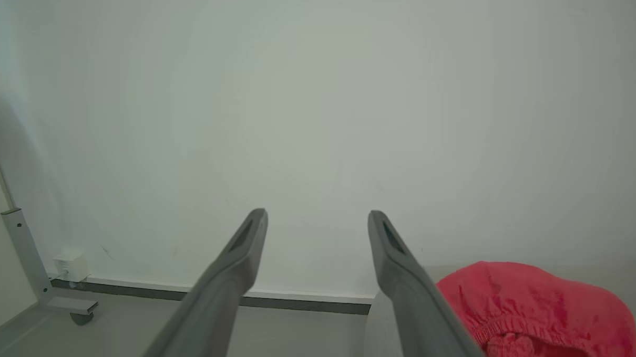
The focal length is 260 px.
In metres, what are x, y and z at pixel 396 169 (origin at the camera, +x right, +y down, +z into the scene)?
(0.197, -0.023, 0.660)

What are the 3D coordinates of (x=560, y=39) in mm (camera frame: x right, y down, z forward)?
(518, -299, 541)

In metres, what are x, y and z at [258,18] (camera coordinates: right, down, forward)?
(-0.137, -0.365, 0.616)

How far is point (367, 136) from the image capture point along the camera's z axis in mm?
649

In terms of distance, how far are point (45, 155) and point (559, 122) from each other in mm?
1423

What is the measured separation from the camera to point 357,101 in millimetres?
632

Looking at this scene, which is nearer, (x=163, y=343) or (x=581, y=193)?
(x=163, y=343)

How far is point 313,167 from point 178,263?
553 mm

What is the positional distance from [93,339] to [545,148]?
1325 millimetres

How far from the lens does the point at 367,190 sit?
683mm

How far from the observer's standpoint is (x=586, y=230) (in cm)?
63.1

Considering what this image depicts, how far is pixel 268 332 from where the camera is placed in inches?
28.49

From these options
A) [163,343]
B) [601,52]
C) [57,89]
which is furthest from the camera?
[57,89]

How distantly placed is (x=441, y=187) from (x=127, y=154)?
2.870ft

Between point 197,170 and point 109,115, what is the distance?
0.948ft

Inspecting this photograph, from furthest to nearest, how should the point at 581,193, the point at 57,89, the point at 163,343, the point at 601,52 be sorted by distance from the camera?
the point at 57,89
the point at 581,193
the point at 601,52
the point at 163,343

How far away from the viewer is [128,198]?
0.780 meters

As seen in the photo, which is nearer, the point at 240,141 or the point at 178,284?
the point at 240,141

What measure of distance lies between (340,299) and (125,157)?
2.500 feet

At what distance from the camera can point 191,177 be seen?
73.7 centimetres

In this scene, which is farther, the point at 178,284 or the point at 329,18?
the point at 178,284

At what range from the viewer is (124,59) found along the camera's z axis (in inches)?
26.67

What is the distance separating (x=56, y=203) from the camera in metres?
0.822
